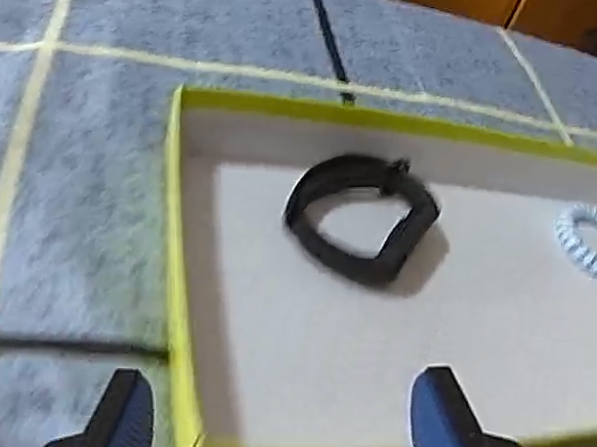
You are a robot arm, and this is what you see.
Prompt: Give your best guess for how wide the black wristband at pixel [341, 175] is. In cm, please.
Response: Close to 5.3 cm.

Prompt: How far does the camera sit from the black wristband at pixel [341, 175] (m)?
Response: About 0.260 m.

